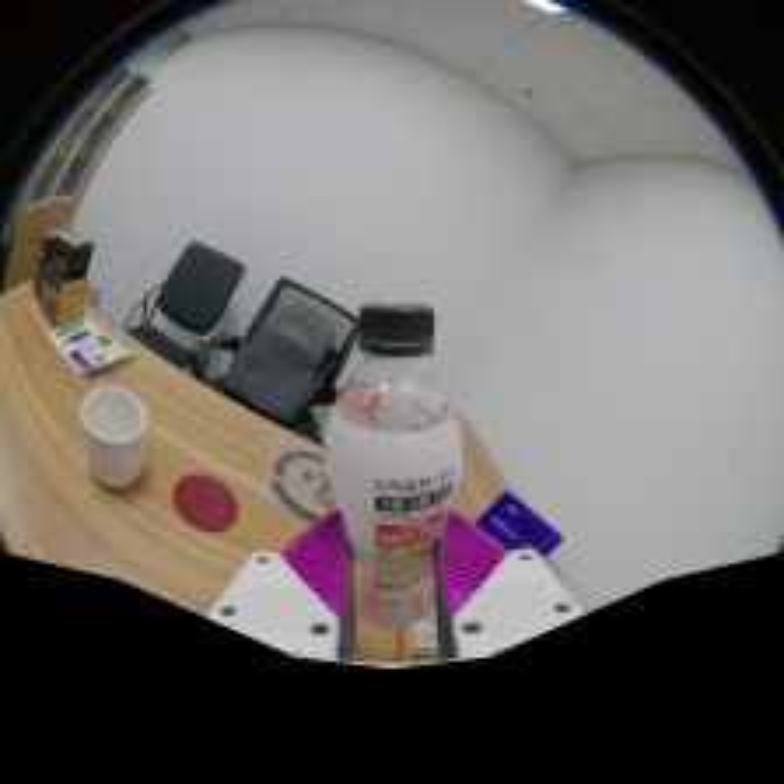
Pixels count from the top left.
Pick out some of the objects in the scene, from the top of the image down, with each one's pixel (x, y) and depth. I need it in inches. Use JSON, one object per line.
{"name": "black office chair", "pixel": [201, 285], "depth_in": 44.6}
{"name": "black office chair", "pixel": [292, 355], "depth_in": 41.4}
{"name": "red round coaster", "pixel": [201, 502], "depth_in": 12.0}
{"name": "blue card", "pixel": [509, 519], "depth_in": 14.6}

